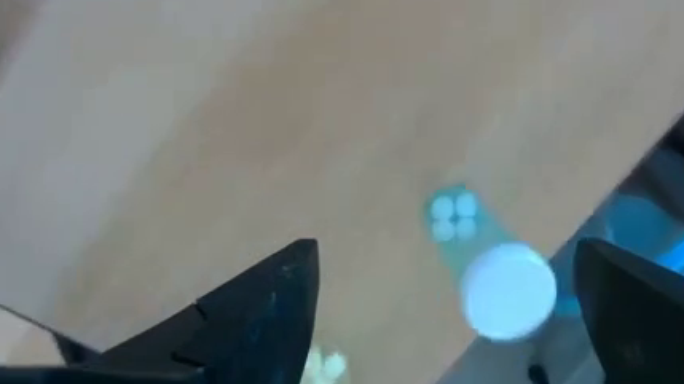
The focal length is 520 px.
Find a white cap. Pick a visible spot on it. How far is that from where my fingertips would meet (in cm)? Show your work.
Where the fingertips would meet: pixel (441, 265), depth: about 11.0 cm
White cap: pixel (507, 282), depth: about 14.2 cm
Ahead = object depth - fingertip depth = 14.2 - 11.0 = 3.2 cm
Right of the fingertips: about 2.1 cm
Down from the fingertips: about 1.1 cm
Straight-line distance = sqrt(ahead^2 + right^2 + down^2) = sqrt(3.2^2 + 2.1^2 + 1.1^2) = 4.0 cm
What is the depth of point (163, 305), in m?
0.189
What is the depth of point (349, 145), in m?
0.182
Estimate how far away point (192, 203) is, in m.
0.179
